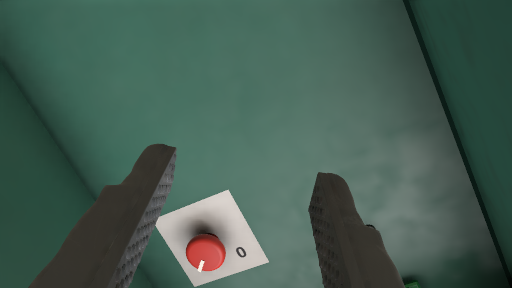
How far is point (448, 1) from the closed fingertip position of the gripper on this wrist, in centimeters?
11.9

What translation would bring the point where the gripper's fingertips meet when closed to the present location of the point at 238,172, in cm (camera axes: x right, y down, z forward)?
(-1.0, 1.0, 19.0)

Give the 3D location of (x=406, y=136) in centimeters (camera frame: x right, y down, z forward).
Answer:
(11.2, -0.6, 32.7)

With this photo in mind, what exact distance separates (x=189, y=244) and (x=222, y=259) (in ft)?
0.099

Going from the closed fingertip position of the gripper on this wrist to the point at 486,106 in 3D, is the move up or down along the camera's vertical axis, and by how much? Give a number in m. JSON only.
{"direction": "up", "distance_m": 0.031}

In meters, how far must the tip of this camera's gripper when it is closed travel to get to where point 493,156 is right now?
0.147

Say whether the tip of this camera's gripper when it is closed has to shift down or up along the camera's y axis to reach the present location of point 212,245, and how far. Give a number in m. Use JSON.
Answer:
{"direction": "down", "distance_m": 0.070}

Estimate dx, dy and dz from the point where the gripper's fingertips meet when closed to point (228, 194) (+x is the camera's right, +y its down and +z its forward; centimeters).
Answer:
(-1.9, 2.9, 19.9)

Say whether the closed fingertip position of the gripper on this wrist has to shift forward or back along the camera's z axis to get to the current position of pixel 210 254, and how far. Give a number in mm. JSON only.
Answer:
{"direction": "forward", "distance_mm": 196}

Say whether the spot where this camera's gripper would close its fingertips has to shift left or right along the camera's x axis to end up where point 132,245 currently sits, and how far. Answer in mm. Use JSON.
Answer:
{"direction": "left", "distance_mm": 26}

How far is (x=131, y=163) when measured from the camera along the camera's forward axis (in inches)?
14.50

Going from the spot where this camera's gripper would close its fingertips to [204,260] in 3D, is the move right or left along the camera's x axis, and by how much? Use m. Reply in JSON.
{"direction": "left", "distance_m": 0.039}

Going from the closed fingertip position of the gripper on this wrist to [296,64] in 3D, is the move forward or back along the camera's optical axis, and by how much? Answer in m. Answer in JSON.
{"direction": "forward", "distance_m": 0.151}

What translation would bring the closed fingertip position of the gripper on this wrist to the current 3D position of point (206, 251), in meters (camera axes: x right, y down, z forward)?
(-0.037, 0.076, 0.196)

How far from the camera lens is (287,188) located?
357 mm

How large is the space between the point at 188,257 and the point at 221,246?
0.030 meters

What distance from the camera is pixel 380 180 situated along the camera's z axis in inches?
13.52

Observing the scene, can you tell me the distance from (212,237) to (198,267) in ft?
0.100

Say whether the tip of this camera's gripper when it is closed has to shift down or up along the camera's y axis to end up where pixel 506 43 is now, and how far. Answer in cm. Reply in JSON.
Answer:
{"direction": "up", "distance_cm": 4.6}

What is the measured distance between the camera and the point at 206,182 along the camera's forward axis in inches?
14.39
